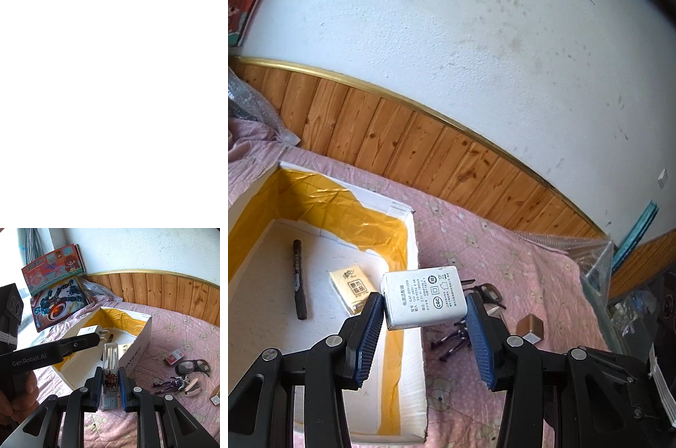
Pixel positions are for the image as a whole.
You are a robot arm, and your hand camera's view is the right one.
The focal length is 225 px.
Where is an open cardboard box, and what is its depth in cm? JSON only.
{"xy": [414, 253], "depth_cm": 27.0}
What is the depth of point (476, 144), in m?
0.57
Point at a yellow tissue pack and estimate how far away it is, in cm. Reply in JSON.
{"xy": [352, 288], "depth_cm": 29.8}
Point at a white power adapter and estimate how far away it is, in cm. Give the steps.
Position in the image: (425, 296)
Endpoints: (385, 302), (463, 292)
Apparent size = sqrt((463 - 385)**2 + (302 - 292)**2) = 79 px
Real size ~ 4.1 cm
Depth = focal length * real size / apparent size = 225 * 4.1 / 79 = 11.7 cm
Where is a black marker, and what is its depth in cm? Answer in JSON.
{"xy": [299, 286], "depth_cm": 27.0}
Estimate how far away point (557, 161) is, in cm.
60.9
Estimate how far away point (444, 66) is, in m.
0.43
